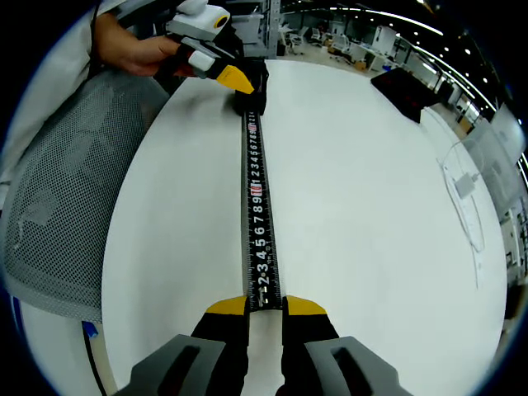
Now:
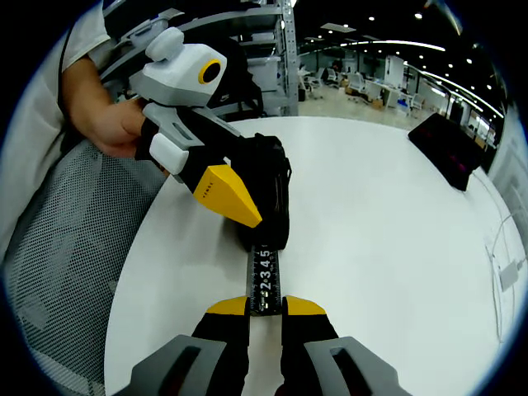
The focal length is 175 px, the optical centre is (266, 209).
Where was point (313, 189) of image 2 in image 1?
[284, 94]
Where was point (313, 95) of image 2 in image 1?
[293, 51]
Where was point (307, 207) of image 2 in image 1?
[279, 101]
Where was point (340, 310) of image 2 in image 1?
[303, 144]
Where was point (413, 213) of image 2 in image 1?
[360, 115]
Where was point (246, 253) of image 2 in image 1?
[240, 119]
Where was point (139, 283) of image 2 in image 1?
[157, 148]
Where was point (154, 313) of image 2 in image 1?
[171, 159]
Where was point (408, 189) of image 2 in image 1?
[358, 104]
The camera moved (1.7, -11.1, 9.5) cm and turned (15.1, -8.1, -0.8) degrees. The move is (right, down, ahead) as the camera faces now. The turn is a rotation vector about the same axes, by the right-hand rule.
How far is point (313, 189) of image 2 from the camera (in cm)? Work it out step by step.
Same point in image 1: (284, 94)
Lens distortion: too large to triangulate
Depth ≈ 21.4 cm
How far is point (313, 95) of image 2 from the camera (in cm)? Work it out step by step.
Same point in image 1: (293, 51)
Lens distortion: too large to triangulate
Depth ≈ 325.5 cm
